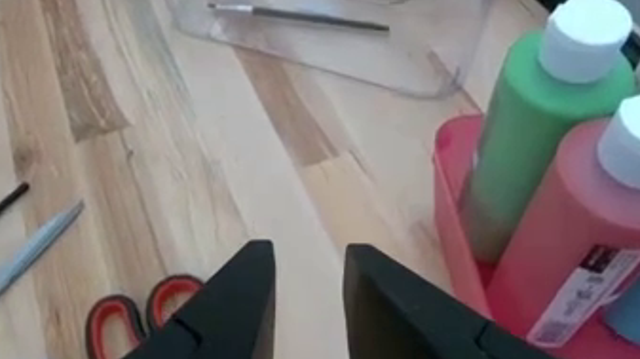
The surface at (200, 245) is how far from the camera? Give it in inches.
~14.6 in
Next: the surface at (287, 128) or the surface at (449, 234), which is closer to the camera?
The surface at (449, 234)
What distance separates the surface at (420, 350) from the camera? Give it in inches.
~2.8 in
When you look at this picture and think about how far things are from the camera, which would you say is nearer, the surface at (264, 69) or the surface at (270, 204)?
The surface at (270, 204)
